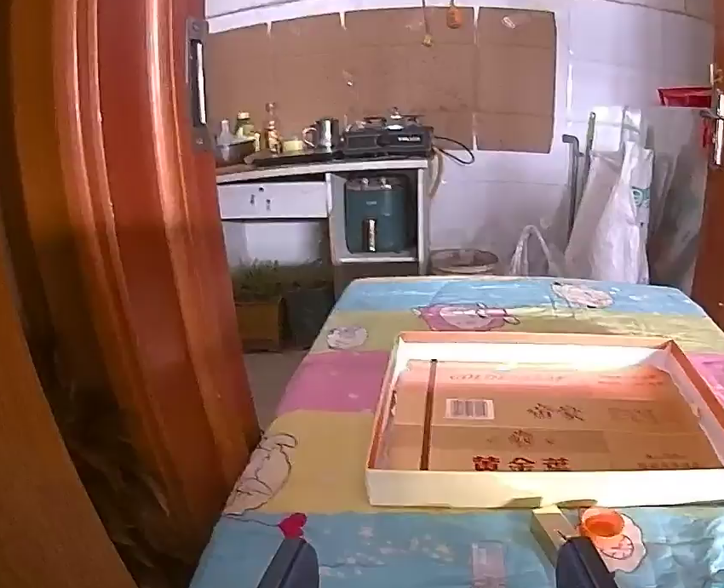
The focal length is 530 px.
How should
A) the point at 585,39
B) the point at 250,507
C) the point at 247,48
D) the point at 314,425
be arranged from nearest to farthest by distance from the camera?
the point at 250,507, the point at 314,425, the point at 585,39, the point at 247,48

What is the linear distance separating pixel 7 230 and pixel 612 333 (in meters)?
0.62

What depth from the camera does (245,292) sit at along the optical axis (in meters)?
2.16

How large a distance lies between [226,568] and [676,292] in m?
0.77

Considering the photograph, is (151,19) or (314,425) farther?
(314,425)

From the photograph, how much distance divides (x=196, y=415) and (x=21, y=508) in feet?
0.56

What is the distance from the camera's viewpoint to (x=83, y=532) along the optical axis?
0.741 ft

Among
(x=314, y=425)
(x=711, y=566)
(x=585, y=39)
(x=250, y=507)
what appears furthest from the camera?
(x=585, y=39)

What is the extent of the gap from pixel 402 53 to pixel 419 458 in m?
2.10

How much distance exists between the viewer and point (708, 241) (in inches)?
41.18

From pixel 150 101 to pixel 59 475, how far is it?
218 millimetres

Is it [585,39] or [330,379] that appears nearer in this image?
[330,379]

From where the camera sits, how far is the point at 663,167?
65.29 inches

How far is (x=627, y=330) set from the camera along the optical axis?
60.1 centimetres

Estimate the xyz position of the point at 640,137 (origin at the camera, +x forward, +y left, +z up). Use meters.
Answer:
(2.024, -1.183, 0.760)

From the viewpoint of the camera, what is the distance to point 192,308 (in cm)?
35.0

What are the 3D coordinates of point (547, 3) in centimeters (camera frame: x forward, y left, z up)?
(192.6, -72.0, 131.0)

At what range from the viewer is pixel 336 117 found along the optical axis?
2246mm

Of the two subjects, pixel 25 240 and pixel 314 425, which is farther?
pixel 314 425

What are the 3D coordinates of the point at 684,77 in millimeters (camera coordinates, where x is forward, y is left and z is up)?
(1899, -1364, 1072)

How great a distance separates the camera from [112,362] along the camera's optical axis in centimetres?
29.0

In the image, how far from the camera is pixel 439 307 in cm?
69.7

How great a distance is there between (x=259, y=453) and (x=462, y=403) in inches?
7.20
